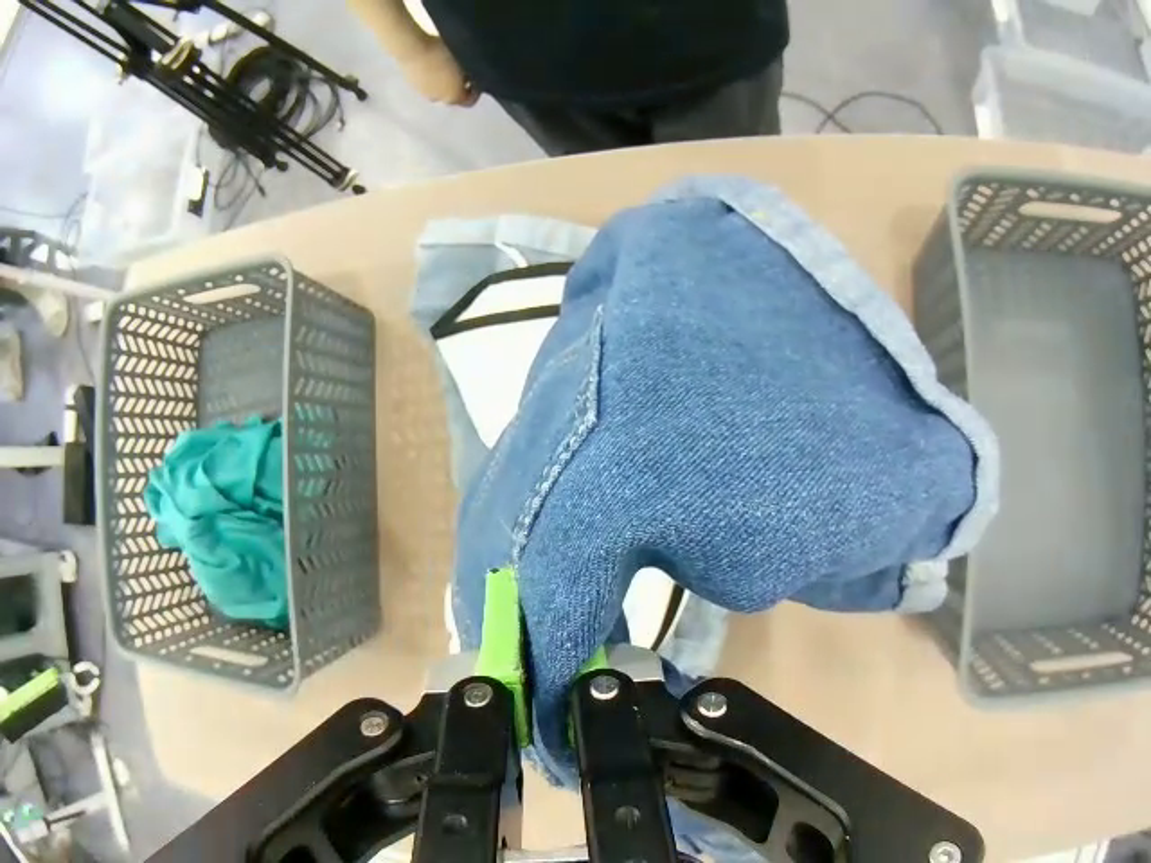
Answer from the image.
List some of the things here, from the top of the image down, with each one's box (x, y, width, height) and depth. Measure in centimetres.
- black tripod: [20, 0, 347, 194]; 89.7 cm
- coiled black cable: [207, 45, 138, 185]; 157.5 cm
- clear plastic bin: [973, 47, 178, 106]; 102.0 cm
- clear plastic bin: [77, 129, 137, 137]; 166.0 cm
- gray plastic basket: [914, 171, 237, 528]; 39.3 cm
- gray plastic basket: [97, 259, 282, 433]; 54.2 cm
- teal cloth: [144, 419, 146, 210]; 43.1 cm

